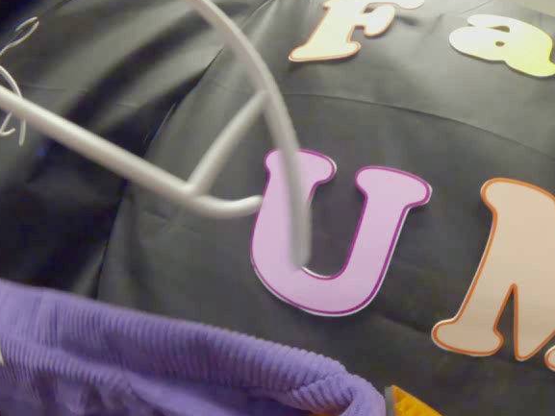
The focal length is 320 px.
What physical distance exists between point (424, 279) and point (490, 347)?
0.152m

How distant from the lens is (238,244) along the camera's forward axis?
0.550 metres

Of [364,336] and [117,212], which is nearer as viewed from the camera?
[364,336]

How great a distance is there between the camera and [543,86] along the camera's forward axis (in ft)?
1.219

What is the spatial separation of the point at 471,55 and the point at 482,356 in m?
0.628

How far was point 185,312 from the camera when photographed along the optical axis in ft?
1.824

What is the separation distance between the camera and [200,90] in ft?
2.225

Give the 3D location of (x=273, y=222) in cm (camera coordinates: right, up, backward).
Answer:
(-0.7, -2.8, -53.6)

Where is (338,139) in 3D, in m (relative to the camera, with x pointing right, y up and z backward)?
(0.094, 0.130, -0.495)

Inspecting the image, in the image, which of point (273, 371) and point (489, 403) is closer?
point (273, 371)

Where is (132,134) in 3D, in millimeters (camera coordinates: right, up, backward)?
(-347, 204, -640)

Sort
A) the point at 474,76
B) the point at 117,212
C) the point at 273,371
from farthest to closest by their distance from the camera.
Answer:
the point at 117,212 → the point at 474,76 → the point at 273,371

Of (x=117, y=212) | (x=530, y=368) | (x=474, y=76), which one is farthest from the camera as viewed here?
(x=117, y=212)

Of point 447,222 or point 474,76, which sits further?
point 474,76

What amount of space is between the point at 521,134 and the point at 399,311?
377mm

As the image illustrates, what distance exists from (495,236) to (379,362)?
0.270 metres

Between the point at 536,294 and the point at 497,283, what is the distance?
0.064m

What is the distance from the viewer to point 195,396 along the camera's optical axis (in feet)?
0.399

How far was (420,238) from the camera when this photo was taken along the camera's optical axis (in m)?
0.390

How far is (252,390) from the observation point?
0.363 ft

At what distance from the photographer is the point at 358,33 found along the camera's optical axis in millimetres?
585

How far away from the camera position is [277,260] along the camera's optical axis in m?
0.510

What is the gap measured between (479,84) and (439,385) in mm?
586
